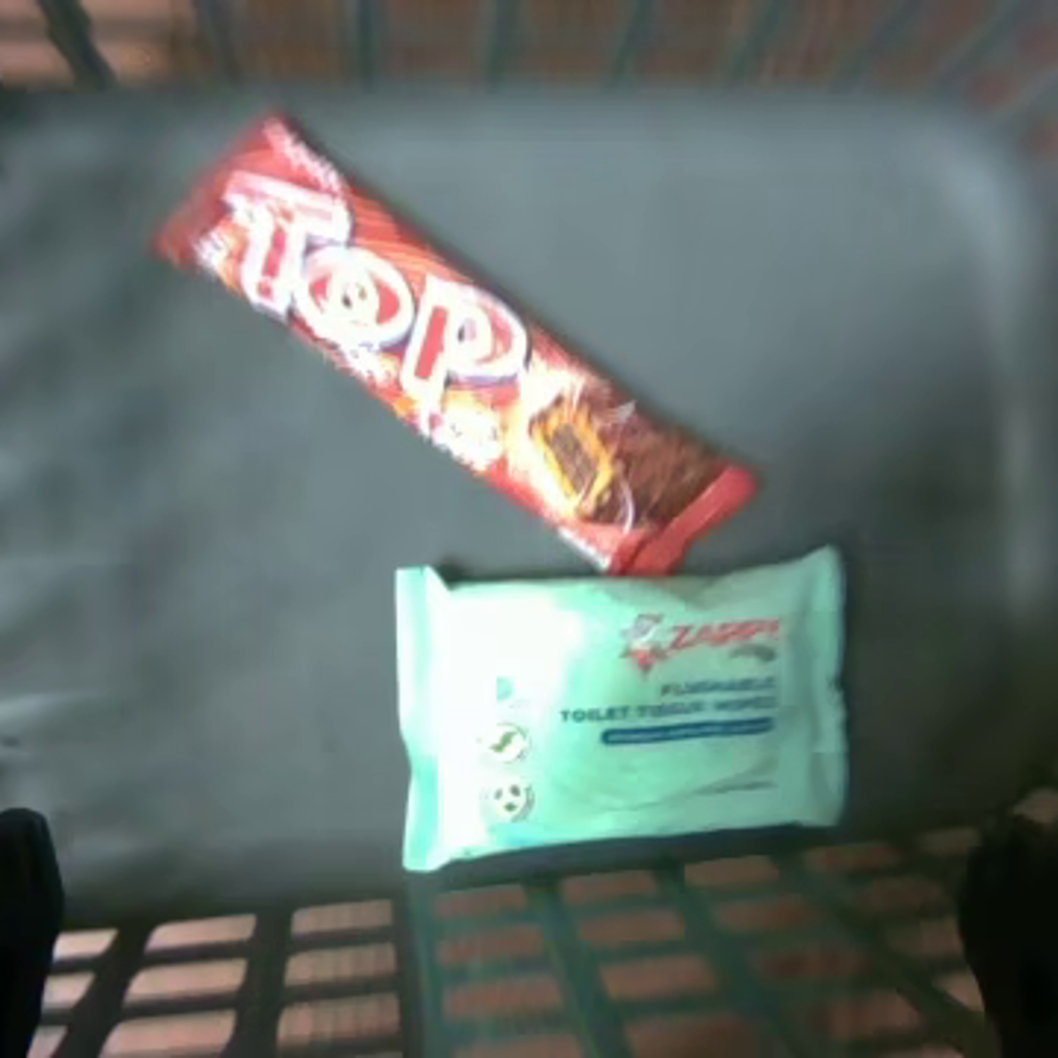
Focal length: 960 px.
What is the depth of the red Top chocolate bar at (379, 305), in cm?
27.3
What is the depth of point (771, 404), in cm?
29.4
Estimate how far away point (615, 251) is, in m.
0.288
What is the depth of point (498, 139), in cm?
28.2
